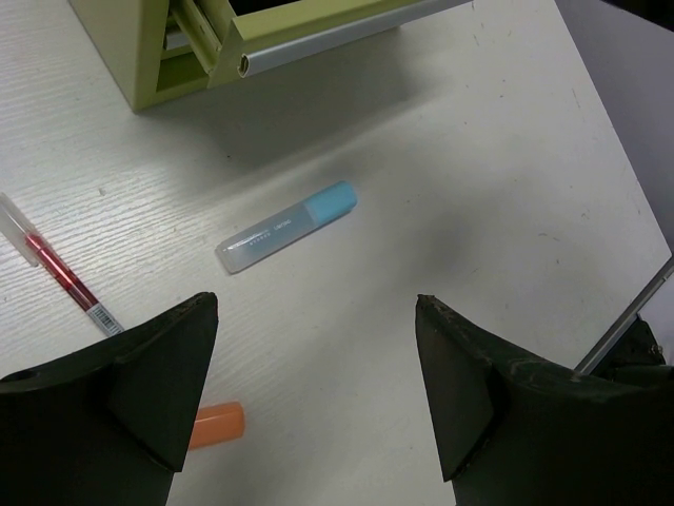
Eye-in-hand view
**the depth at the orange cap seen at (216, 424) (cm)?**
26.4

**How far is the orange cap seen at (216, 424) away from point (81, 170) (cm)?**
18.5

**Distance of point (179, 353) relative to point (152, 490) (cm)?**
3.3

**Point (99, 308) and point (152, 490): which one is nearer to the camera?**
point (152, 490)

**Tell me the distance from the viewpoint to point (573, 345). (in cm)**
45.1

